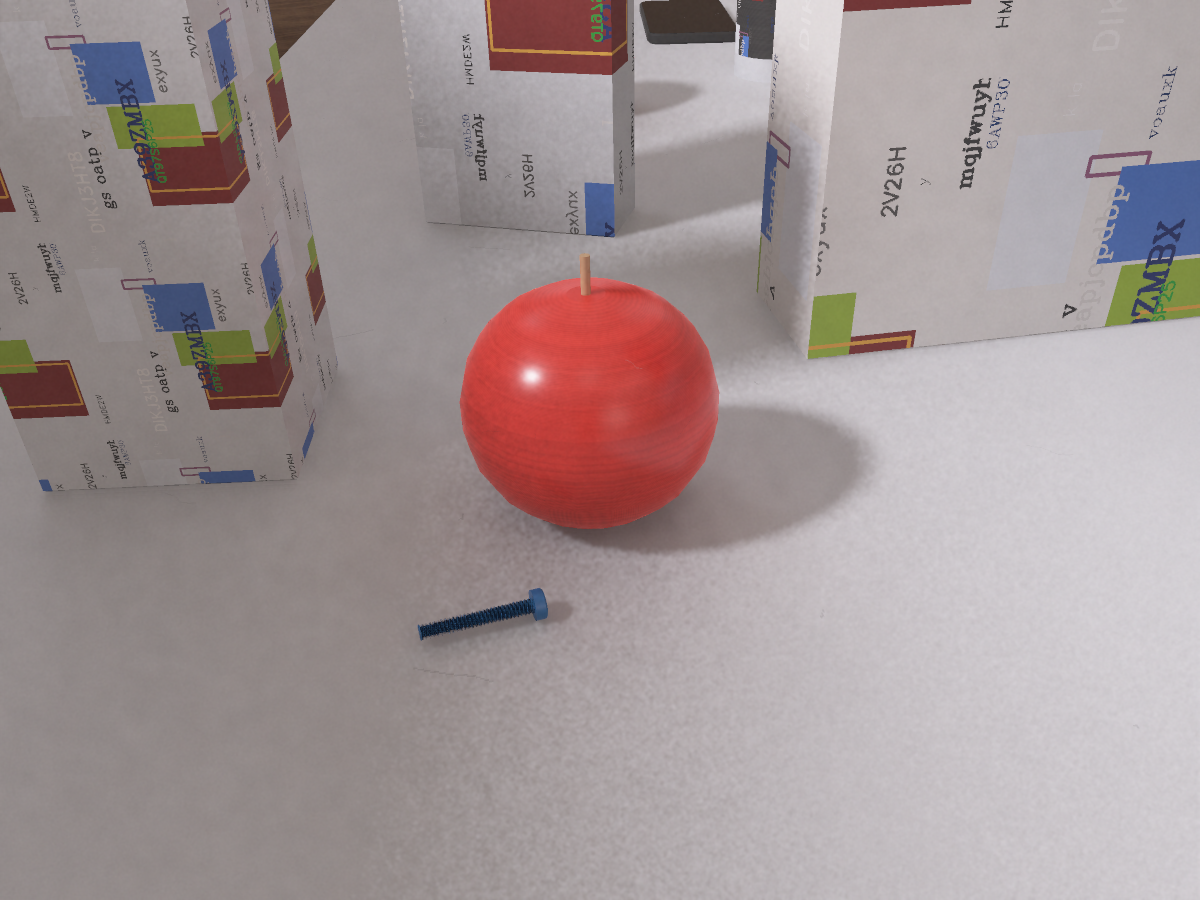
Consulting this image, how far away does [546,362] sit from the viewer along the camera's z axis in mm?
234

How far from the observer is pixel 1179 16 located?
0.995 ft

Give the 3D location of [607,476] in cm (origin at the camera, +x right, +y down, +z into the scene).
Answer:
(0.2, 0.6, 23.7)

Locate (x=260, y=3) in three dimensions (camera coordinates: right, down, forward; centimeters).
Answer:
(-9.5, -12.5, 27.8)

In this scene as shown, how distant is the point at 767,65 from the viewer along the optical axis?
67.4 cm

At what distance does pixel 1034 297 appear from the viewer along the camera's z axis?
350mm

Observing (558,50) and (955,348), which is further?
(558,50)

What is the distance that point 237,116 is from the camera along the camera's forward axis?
253 mm

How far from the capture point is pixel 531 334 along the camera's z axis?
23.9 centimetres

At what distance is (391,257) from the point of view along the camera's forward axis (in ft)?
1.43

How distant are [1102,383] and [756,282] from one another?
0.14 m

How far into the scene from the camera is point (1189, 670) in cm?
22.2

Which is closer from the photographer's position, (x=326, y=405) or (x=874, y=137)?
(x=874, y=137)

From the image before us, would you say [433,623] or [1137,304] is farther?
[1137,304]

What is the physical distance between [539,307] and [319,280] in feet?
0.39

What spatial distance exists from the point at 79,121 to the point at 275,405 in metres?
0.09

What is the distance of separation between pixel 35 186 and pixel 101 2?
4.9cm
